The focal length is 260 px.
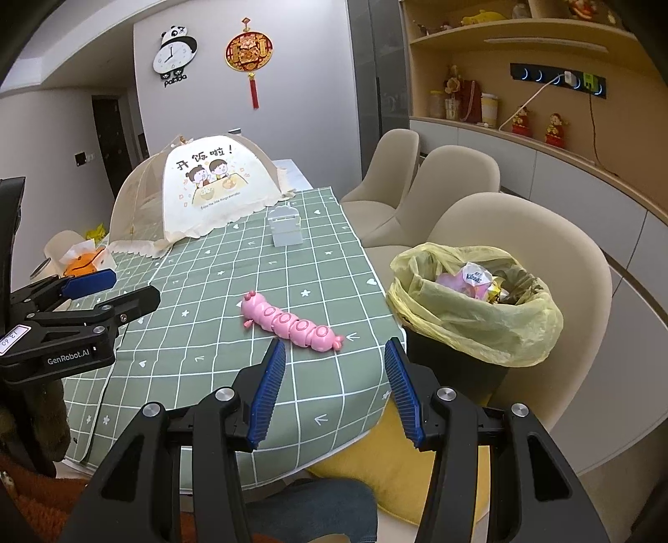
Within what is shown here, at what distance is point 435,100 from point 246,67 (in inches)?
57.23

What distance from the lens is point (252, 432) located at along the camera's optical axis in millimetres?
67

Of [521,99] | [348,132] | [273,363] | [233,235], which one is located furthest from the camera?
[348,132]

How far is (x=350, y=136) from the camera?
198.3cm

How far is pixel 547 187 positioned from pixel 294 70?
1951 mm

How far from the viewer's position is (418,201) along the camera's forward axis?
38.08 inches

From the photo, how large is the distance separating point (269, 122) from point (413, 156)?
129.9 centimetres

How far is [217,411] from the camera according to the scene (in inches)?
2.68

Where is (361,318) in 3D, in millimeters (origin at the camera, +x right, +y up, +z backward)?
(34, -49, -327)

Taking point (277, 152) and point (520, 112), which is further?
point (277, 152)

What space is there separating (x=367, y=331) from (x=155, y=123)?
2.327m

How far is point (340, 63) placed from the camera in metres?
1.564

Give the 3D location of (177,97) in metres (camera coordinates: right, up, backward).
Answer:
(-1.261, 1.458, -1.386)

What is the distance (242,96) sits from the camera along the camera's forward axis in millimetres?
1565

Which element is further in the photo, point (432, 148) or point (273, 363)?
point (432, 148)

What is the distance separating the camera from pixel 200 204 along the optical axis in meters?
0.581

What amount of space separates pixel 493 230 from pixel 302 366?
38.2 centimetres

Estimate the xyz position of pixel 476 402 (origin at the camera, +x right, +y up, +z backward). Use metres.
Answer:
(0.224, -0.193, -0.329)

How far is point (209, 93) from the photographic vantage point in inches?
57.59

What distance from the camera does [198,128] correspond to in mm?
1613

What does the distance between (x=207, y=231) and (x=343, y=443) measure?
0.555m

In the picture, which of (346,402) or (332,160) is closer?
(346,402)

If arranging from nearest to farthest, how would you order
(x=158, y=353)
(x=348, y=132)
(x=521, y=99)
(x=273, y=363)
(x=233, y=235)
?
(x=273, y=363) < (x=158, y=353) < (x=233, y=235) < (x=521, y=99) < (x=348, y=132)
